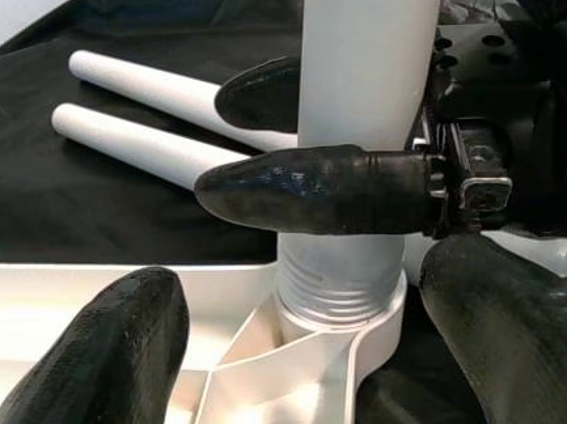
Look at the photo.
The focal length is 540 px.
Query: How far off is pixel <17, 26> from pixel <472, 119>? Answer in mm. No need to be exact.
Result: 477 mm.
Query: depth from camera for pixel <274, 80>
Answer in mm. No need to be exact.
Result: 203 mm.
Query: What distance separates pixel <345, 55> from the camera? Answer in mm. No need to be exact.
Result: 139 mm.
